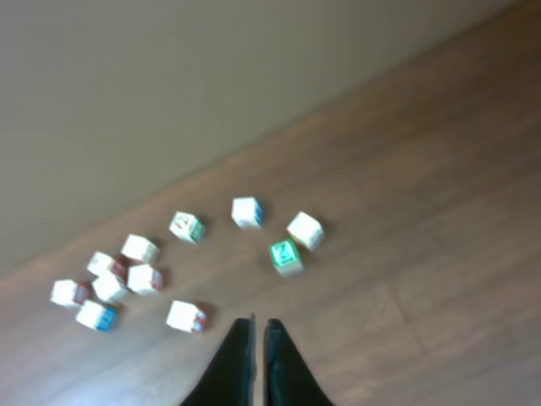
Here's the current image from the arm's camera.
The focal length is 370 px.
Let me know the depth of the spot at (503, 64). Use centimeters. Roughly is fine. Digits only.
54

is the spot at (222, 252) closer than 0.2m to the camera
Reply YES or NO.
NO

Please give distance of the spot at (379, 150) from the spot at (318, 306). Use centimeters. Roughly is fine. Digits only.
24

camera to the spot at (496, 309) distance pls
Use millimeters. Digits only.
392

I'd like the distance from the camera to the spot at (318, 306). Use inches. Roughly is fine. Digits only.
17

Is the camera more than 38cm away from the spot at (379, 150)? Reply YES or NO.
YES

